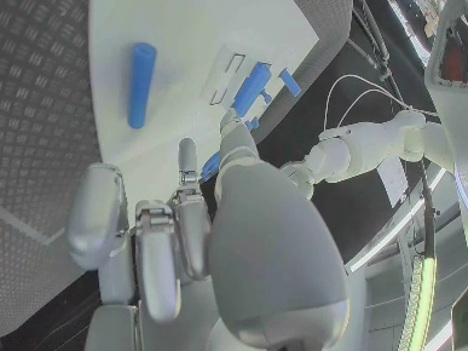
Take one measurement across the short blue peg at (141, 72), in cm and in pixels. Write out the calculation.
Actual size ~ 5.0 cm
Opposite edges: (137, 129), (144, 42)
Size in the image = sqrt((144 - 137)**2 + (129 - 42)**2) = 87 px
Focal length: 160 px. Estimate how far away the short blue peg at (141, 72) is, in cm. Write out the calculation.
Depth = focal length * actual size / size in the image = 160 * 5.0 / 87 = 9.2 cm
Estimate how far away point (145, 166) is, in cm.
19.5
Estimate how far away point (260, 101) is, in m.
0.31
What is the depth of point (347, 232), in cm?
94.2
